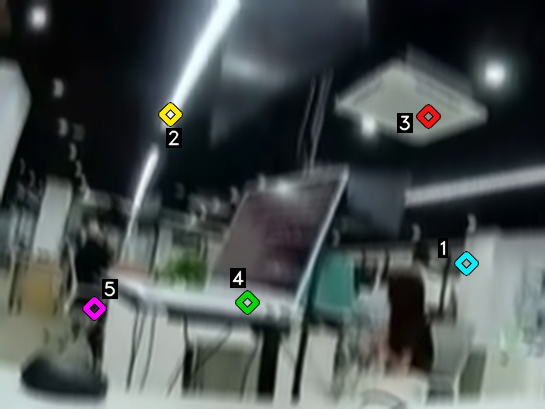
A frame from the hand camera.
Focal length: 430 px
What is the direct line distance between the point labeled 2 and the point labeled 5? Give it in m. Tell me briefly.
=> Close to 2.39 m.
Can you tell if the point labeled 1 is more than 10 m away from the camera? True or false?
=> false
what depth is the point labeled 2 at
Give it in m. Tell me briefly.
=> Close to 4.76 m.
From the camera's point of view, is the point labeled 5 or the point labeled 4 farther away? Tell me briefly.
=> The point labeled 5 is further away.
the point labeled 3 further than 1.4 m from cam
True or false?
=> true
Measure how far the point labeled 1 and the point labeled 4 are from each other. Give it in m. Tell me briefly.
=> Roughly 5.28 m.
